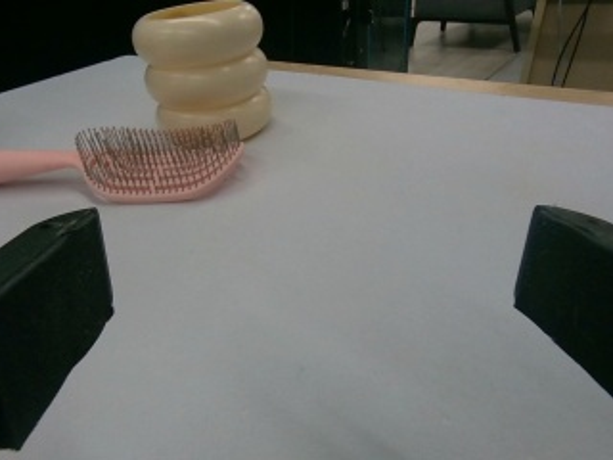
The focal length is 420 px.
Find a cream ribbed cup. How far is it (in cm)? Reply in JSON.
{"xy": [194, 39], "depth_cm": 29.5}
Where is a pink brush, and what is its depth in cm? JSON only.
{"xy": [140, 165], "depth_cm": 29.4}
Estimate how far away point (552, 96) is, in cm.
40.4
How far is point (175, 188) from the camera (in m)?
0.280
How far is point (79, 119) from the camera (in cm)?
44.9
